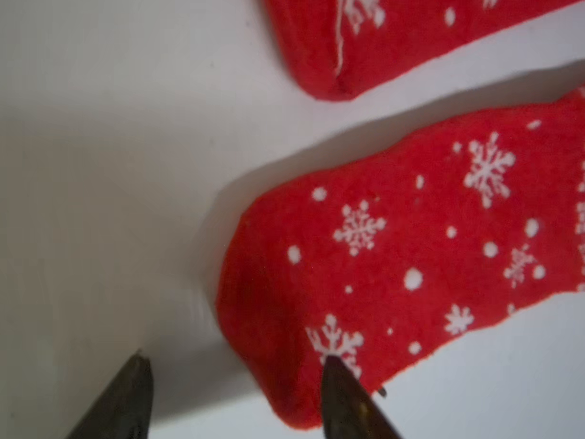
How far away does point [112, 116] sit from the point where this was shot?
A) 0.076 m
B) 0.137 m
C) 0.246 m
A) 0.076 m
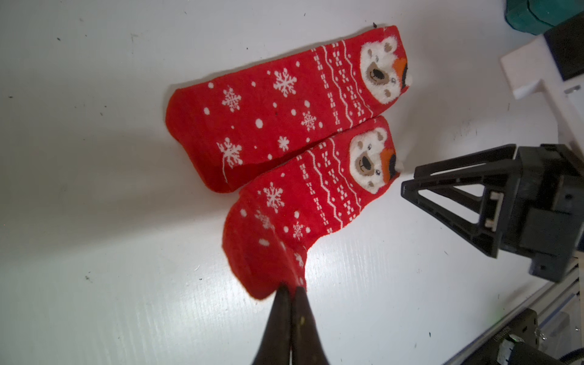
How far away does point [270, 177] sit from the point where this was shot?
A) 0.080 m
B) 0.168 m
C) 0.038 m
B) 0.168 m
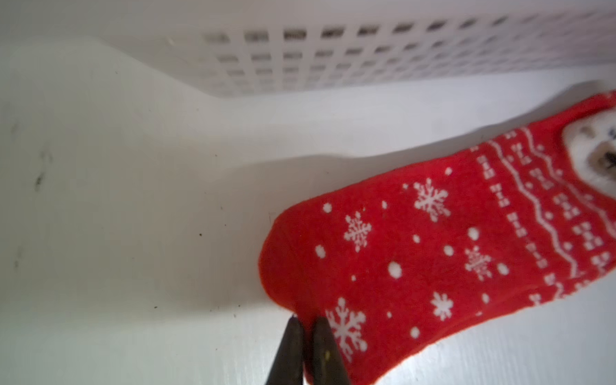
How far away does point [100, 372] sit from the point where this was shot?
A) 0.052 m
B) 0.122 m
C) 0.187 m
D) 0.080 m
B) 0.122 m
